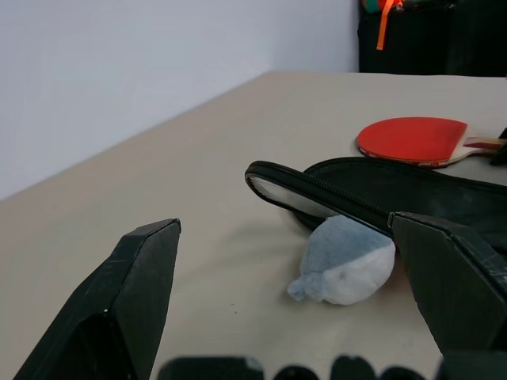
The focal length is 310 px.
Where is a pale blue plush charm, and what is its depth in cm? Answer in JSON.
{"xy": [347, 263], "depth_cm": 19.0}
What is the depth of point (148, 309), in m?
0.073
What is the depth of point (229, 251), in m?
0.292
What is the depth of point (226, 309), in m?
0.240
